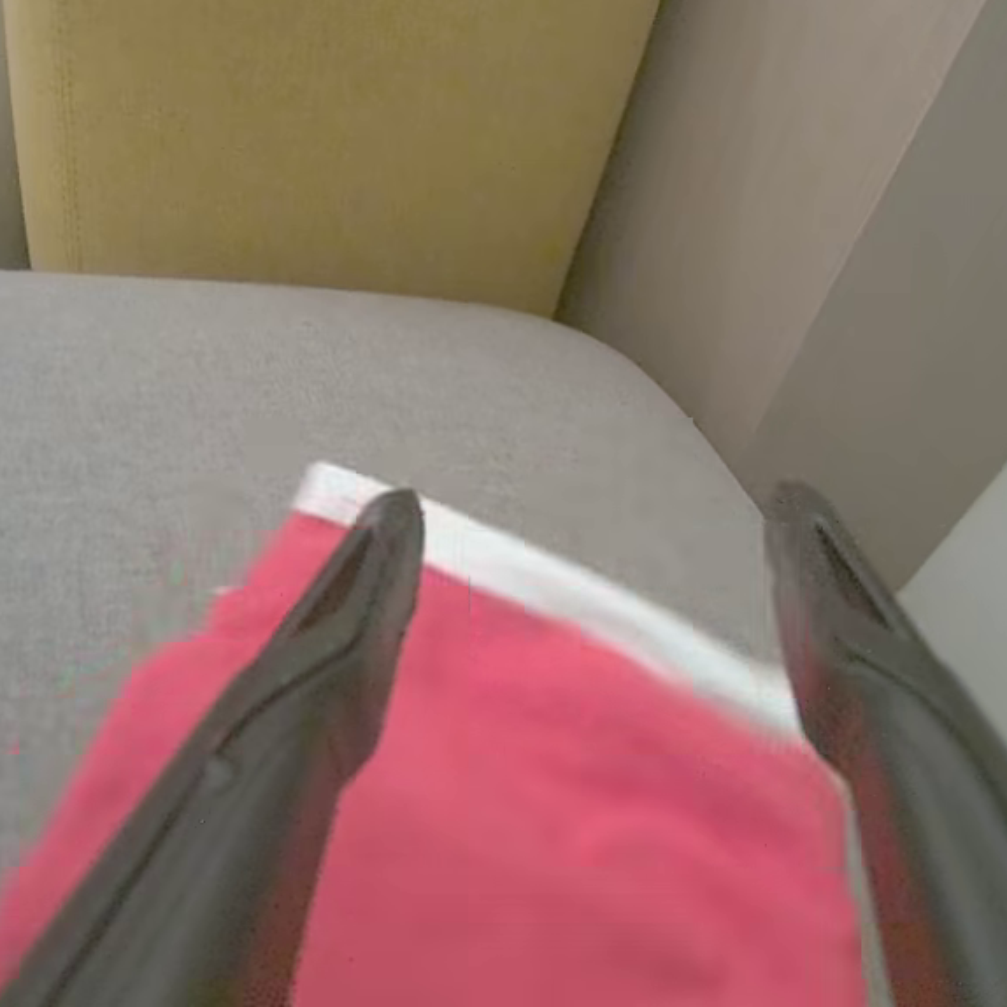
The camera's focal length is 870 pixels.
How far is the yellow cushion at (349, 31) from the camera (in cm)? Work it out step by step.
Real size: about 30.4 cm
Edge pixels: (7, 31), (649, 31)
Size in the image = 649 - 7 = 642 px
Distance from the camera = focal length * real size / size in the image = 870 * 30.4 / 642 = 41.2 cm
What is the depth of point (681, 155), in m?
0.467
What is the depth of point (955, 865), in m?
0.063
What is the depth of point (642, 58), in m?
0.488
